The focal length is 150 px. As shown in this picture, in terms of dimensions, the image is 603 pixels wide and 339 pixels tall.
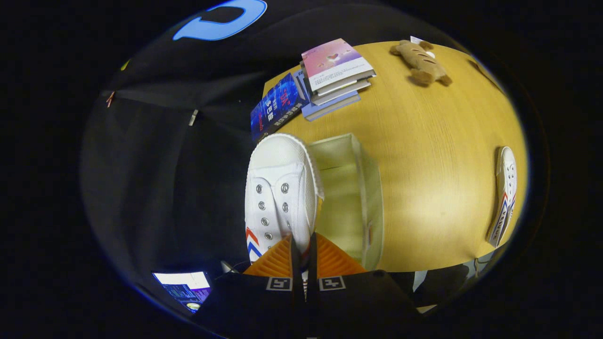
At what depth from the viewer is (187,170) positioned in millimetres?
661

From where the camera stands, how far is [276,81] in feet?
1.83

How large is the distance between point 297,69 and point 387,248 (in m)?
0.73

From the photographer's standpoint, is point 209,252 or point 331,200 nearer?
point 331,200

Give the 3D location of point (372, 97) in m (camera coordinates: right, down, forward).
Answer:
(0.174, -0.232, 0.324)

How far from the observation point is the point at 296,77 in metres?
0.41

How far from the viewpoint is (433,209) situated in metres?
0.23

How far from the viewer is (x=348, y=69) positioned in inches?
10.34

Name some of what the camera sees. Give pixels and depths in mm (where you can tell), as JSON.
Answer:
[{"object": "white canvas shoe", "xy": [281, 192]}, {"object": "lit screen", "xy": [183, 287]}, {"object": "dark blue book", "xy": [278, 106], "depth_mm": 437}, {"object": "brown plush toy", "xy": [421, 64]}, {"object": "open clear storage box", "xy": [365, 188]}, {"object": "wooden table", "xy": [424, 155], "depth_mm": 253}]

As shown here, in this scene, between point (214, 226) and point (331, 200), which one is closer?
point (331, 200)

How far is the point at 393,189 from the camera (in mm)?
294

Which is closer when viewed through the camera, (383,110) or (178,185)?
(383,110)

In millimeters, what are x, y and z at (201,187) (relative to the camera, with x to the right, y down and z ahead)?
(-570, 73, 708)

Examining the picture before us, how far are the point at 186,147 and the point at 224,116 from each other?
33.4cm

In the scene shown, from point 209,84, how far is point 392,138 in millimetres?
908

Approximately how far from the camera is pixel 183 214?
607 mm

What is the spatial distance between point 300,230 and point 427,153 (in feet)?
1.01

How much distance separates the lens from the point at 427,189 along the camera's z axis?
24.5 centimetres
